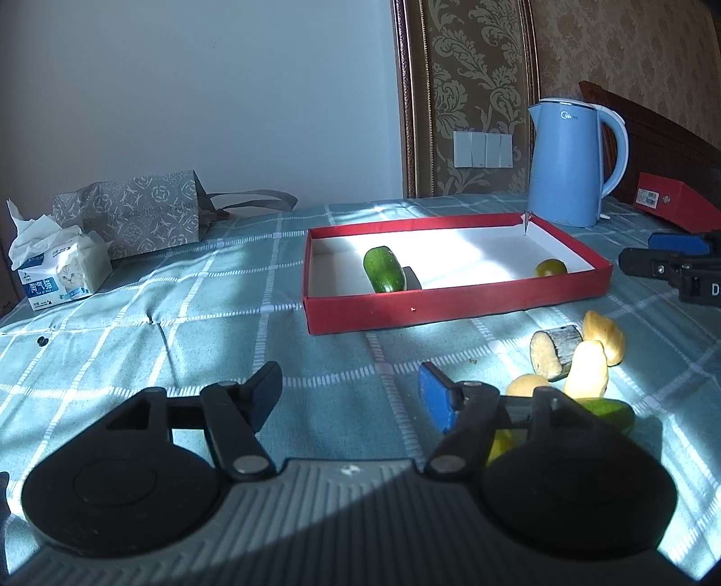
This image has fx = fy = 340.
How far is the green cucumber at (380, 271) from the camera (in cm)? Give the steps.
Physical size ≈ 3.1 cm
Endpoints: (368, 278), (399, 263)
Size in the image = √((399 − 368)² + (278 − 263)²) = 34 px
Distance = focal length × physical size ÷ size in the image = 340 × 3.1 ÷ 34 = 31.0 cm
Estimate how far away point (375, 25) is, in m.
0.598
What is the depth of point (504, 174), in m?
0.770
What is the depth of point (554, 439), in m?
0.060
